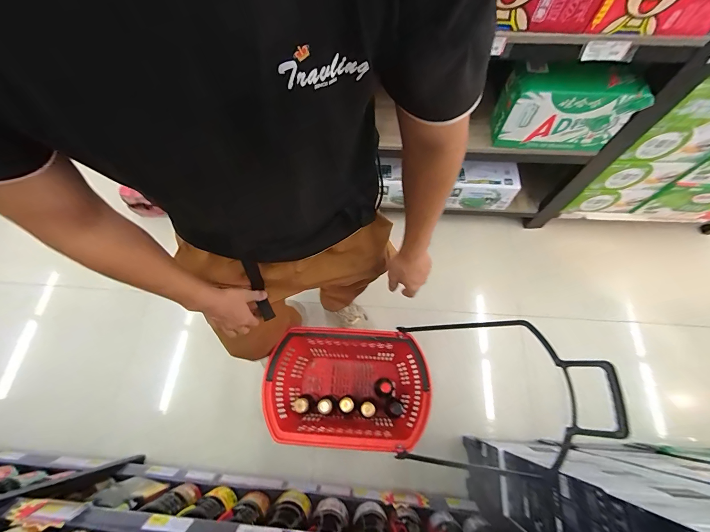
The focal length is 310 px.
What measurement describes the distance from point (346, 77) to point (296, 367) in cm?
102.9

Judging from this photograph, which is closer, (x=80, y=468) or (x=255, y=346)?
(x=255, y=346)

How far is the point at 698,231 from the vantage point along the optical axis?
4.268ft

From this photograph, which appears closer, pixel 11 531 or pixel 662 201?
pixel 11 531

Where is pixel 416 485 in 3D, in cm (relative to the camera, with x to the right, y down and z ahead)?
(22.0, 79.4, 113.4)

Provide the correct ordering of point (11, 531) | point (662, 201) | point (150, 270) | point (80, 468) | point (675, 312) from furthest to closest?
point (675, 312)
point (662, 201)
point (80, 468)
point (11, 531)
point (150, 270)

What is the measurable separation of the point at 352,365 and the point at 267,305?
2.128 ft

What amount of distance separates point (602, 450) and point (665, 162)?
36.78 inches

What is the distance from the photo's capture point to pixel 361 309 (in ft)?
4.22

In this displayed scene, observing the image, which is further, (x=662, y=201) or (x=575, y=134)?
(x=662, y=201)

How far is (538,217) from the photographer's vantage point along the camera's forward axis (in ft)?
4.32

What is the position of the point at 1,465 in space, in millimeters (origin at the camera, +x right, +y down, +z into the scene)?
(-1109, 629, 985)

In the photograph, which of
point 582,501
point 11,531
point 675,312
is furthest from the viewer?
point 675,312

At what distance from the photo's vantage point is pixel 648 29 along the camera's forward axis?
2.121 feet

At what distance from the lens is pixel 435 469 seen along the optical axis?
3.713 feet

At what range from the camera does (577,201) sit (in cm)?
119.3

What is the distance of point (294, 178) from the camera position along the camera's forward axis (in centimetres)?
31.4

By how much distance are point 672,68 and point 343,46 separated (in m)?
1.00

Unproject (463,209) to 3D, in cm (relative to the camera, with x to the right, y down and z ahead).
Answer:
(44.9, -23.5, 130.7)

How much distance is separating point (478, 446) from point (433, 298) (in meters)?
0.55

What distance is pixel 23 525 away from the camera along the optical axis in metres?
0.63

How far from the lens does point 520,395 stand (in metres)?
1.21

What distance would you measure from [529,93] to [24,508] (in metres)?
1.52
